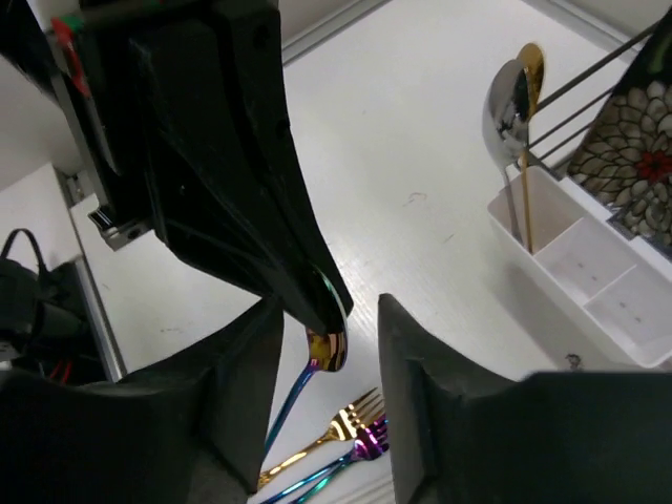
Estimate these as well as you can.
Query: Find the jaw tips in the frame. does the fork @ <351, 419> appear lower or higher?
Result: lower
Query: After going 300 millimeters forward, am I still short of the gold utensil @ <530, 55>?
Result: no
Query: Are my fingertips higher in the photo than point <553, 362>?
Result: yes
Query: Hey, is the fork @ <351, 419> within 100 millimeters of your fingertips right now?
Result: no
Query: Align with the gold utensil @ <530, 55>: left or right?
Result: right
